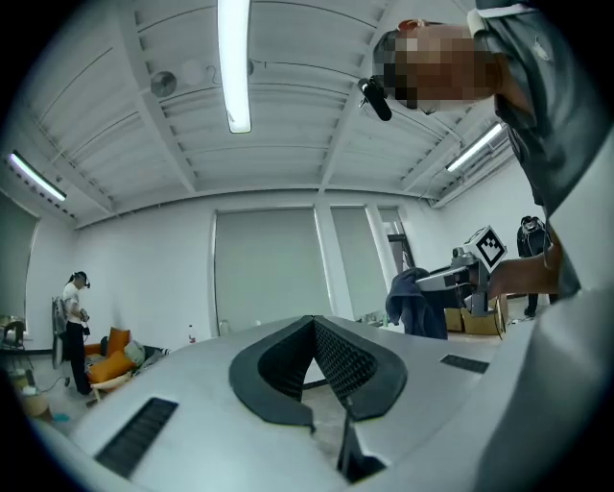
Determine whether the spot at pixel x=246, y=308 or the spot at pixel x=344, y=205 is closer to the camera. The spot at pixel x=246, y=308
How far does the spot at pixel x=344, y=205 sit from the spot at pixel x=205, y=272? A rough figure will do. Don't use digits. Two hundred twenty-six centimetres
What's the camera's distance to the spot at pixel x=289, y=114? A rough figure will do. Don't use digits. One hundred fifteen centimetres
Say how far the spot at pixel x=376, y=150 is from the spot at pixel x=289, y=114. A rough figure will do. Don't use digits. One hundred twenty-five centimetres
How far back from the lens is the spot at pixel x=255, y=201? A rough figure will do. Don't use digits. One hundred ninety-seven centimetres
Taking 100 centimetres as the threshold, is the spot at pixel x=257, y=192 beyond it from the camera? Reply YES or NO. YES
